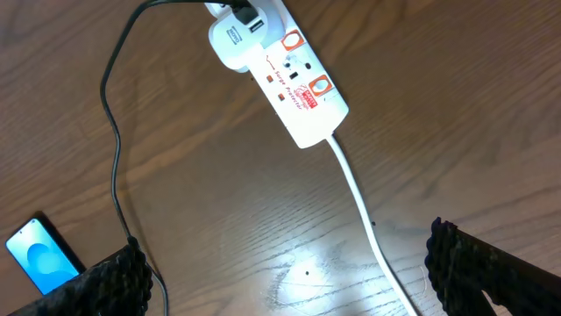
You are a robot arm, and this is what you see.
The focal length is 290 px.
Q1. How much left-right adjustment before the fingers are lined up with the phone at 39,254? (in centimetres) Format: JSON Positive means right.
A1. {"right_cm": -32.6}

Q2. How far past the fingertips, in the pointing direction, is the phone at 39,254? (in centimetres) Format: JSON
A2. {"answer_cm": 21.9}

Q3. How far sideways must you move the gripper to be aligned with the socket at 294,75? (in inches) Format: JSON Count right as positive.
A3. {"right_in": 0.6}

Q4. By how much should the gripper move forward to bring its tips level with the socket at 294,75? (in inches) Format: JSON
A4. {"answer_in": 8.8}

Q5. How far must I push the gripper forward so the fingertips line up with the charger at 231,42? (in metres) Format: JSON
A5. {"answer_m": 0.208}

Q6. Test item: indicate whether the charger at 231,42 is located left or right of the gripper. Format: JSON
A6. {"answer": "left"}

